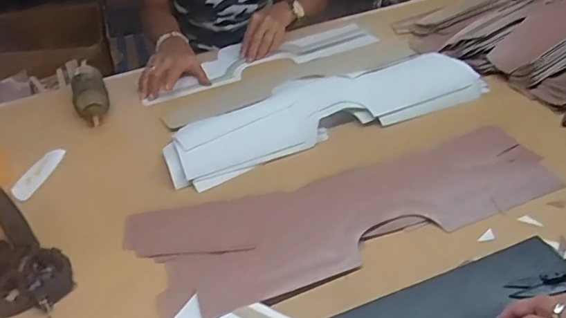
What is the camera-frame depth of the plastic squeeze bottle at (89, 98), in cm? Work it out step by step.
Edges: (80, 66), (99, 125)
Actual span across the line of sight: about 10.0 cm
Span in the image = sqrt((99 - 80)^2 + (125 - 66)^2) = 62 px
Focal length: about 510 px
Distance from the camera = focal length * actual span / span in the image = 510 * 10.0 / 62 = 82.3 cm
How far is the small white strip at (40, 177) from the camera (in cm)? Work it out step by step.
Edges: (61, 148), (15, 199)
Actual span across the line of sight: about 9.5 cm
Span in the image = sqrt((61 - 15)^2 + (199 - 148)^2) = 69 px
Distance from the camera = focal length * actual span / span in the image = 510 * 9.5 / 69 = 70.2 cm
